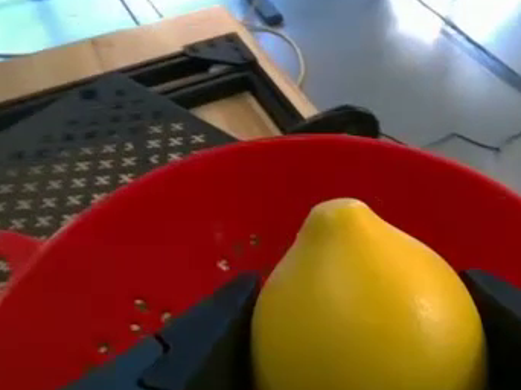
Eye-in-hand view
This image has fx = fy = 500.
**To slide the red bowl located at (115, 287) away from the centre of the photo, which side of it should you push on, right or left?
(1) right
(2) left**
1

**If this image were displayed mirrored, would the lemon show up on the right or left half?
(1) left
(2) right**
1

**Suppose you stand behind the camera facing the same way. Which shoulder, right or left, is the red bowl located at (115, 287) closer to?
(1) right
(2) left**
2

**Facing the lens head-on, would the lemon be off to your left or right?
(1) left
(2) right**
1

